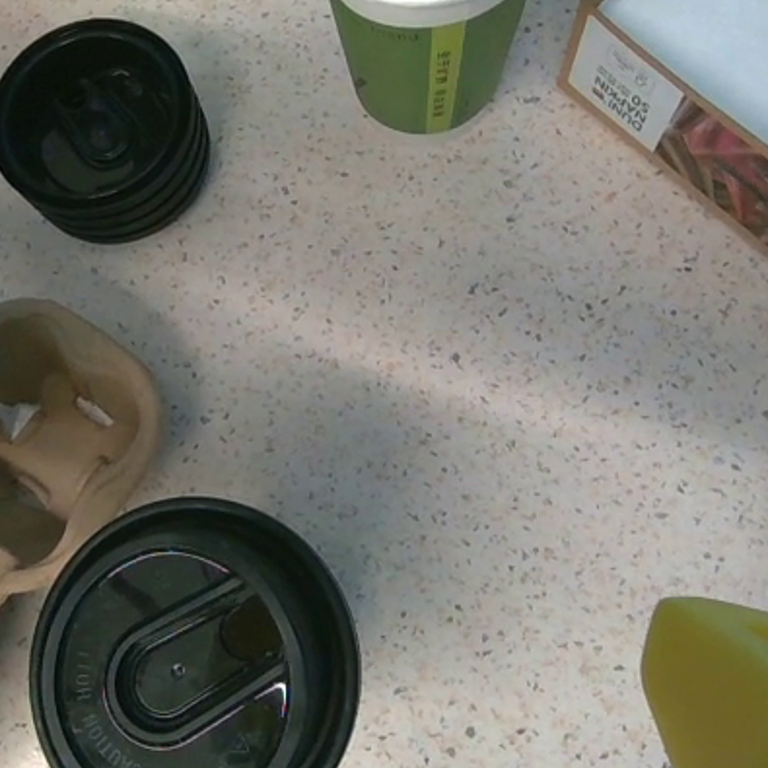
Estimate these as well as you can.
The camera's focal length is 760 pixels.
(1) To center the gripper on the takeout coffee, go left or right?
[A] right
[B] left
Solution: B
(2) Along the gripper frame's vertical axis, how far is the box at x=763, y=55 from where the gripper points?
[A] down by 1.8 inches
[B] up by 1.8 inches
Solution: B
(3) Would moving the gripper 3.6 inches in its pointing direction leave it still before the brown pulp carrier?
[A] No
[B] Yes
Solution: B
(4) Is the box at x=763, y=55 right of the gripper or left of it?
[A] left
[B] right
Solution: B
